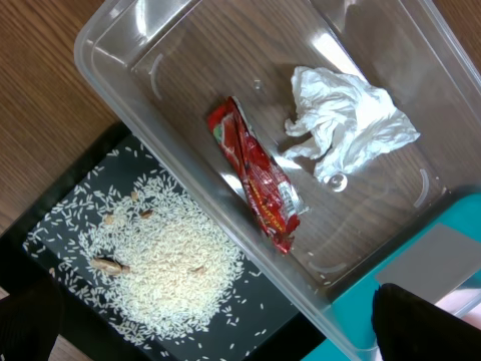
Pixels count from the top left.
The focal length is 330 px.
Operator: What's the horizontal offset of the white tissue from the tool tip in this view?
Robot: 11.1 cm right.
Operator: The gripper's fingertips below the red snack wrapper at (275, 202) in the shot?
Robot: Yes.
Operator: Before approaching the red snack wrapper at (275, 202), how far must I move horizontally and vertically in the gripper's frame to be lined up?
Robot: You'd move 4.8 cm right and 6.9 cm down.
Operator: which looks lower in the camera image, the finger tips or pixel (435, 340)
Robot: Pixel (435, 340) is lower in the camera image.
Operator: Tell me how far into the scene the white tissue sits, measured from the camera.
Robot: 25.8 cm or so.
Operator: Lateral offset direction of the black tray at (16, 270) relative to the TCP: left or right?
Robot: Left.
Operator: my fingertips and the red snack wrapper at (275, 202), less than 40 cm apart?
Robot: Yes
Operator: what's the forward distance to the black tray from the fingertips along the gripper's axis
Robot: Still 15.8 cm.
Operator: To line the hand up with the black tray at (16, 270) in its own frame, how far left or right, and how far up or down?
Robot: Move 18.7 cm left and 13.1 cm down.
